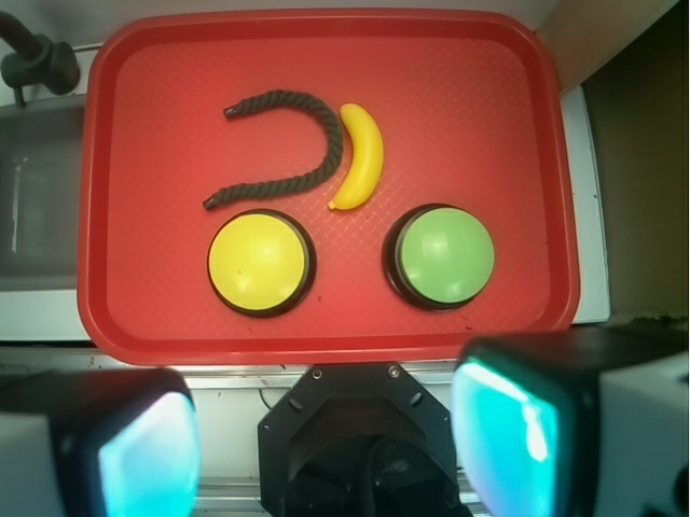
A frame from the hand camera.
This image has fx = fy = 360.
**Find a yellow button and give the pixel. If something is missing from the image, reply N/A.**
x=260, y=262

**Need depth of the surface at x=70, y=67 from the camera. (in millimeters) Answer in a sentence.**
I'd say 297 mm.

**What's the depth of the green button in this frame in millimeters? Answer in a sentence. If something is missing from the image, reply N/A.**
I'd estimate 254 mm.

